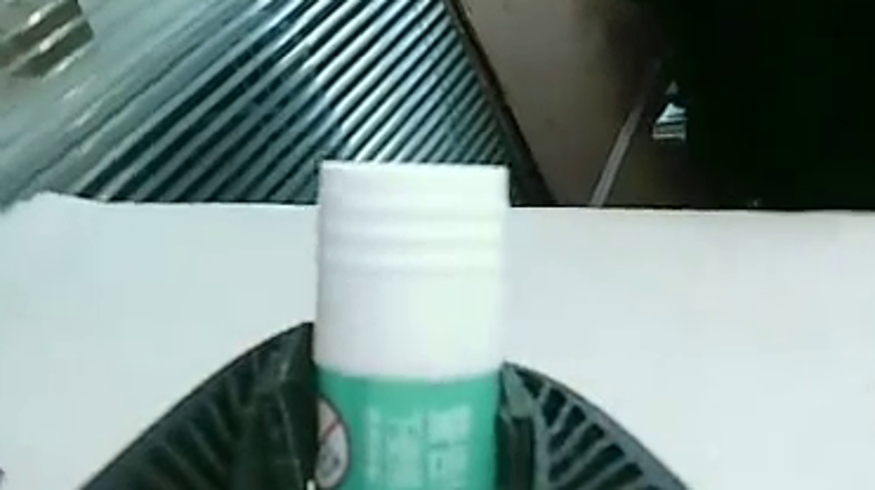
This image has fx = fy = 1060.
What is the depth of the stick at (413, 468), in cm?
12.6
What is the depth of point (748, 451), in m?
0.349
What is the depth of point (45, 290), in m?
0.521
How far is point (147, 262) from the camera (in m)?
0.516
